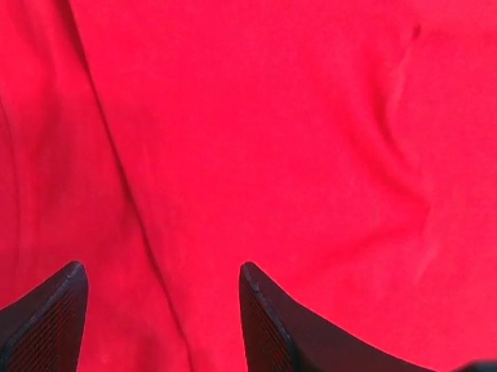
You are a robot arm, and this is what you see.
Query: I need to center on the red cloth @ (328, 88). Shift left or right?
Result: right
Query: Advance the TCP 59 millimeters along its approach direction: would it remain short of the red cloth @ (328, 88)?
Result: yes
